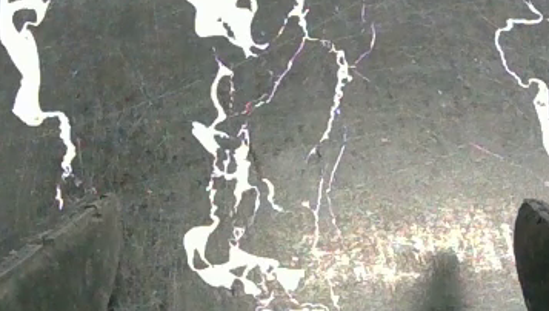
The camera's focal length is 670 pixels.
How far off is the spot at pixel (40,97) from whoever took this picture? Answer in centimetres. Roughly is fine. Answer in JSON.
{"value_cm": 18}
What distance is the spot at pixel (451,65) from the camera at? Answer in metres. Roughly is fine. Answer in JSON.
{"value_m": 0.19}
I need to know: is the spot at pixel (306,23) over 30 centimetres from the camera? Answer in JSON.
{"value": false}
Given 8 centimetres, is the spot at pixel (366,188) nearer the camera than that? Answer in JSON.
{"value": false}
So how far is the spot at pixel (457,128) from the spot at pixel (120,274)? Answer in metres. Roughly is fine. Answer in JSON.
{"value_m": 0.10}
